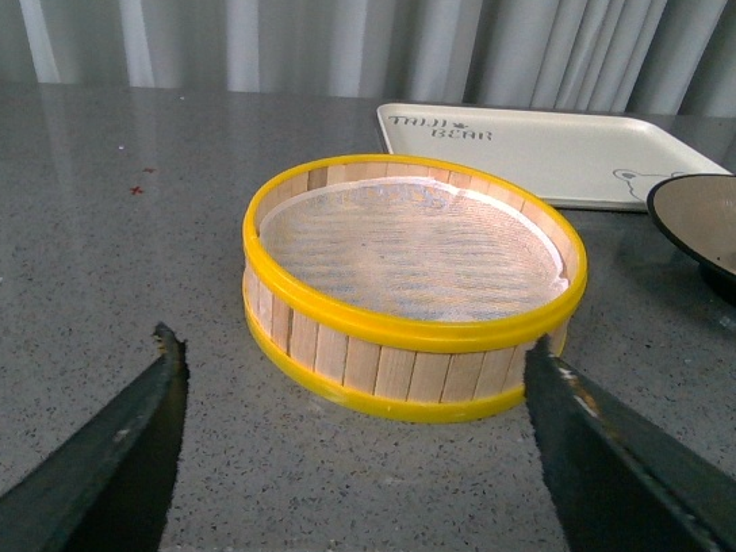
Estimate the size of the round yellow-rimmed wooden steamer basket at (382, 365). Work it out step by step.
True size ≈ 18.4 cm
Opposite edges: (246, 263), (573, 313)
Size in pixels = √((573 − 246)² + (313 − 263)²) = 331 px
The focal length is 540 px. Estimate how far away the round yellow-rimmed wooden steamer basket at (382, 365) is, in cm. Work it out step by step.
Distance = focal length × true size ÷ size in pixels = 540 × 18.4 ÷ 331 = 30.0 cm
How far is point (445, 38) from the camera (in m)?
0.74
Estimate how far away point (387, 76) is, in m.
0.79
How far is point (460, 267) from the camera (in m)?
0.38
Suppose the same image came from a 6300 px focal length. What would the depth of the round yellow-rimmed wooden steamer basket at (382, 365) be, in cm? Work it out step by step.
Distance = focal length × true size ÷ size in pixels = 6300 × 18.4 ÷ 331 = 350.2 cm
